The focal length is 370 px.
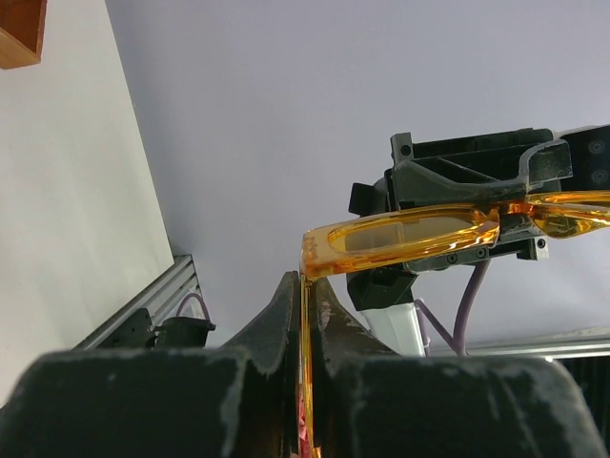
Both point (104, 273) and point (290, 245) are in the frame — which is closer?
point (104, 273)

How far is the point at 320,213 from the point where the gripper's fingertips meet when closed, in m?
0.61

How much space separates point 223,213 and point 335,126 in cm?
28.8

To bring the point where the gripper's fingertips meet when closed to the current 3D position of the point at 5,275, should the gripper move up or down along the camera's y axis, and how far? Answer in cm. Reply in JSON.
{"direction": "down", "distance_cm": 3.1}

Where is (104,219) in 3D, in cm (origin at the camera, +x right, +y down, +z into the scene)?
(-31.1, -1.2, 55.6)

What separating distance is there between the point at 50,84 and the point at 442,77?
0.61m

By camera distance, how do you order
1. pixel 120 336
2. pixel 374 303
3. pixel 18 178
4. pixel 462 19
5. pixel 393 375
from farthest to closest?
pixel 462 19
pixel 120 336
pixel 18 178
pixel 374 303
pixel 393 375

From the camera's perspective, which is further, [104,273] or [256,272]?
[256,272]

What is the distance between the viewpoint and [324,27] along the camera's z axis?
65.2cm

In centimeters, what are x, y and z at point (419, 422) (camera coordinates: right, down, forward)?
(0.9, 1.6, 3.0)

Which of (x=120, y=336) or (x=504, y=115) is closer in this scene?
(x=120, y=336)

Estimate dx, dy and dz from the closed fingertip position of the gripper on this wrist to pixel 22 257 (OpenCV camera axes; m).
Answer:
(-0.321, 0.013, 0.263)

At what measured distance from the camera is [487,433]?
1.14 inches

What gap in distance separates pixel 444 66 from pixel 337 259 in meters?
0.65

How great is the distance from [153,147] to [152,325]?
1.155 ft

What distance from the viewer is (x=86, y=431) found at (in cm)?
2.9

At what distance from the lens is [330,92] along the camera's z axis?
2.245ft

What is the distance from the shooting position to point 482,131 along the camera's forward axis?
0.69 meters

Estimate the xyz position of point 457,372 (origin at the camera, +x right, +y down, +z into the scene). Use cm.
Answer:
(1.3, 1.3, 3.2)

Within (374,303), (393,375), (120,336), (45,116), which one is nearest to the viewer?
(393,375)

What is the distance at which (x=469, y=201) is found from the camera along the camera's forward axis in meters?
0.15

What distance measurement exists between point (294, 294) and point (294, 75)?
2.110 ft

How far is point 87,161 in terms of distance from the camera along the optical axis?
532mm

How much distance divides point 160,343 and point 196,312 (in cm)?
33.7

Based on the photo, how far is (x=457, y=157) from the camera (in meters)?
0.20

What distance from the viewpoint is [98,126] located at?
0.56 m

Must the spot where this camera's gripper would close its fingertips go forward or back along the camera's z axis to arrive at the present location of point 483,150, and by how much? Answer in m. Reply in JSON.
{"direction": "forward", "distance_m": 0.055}
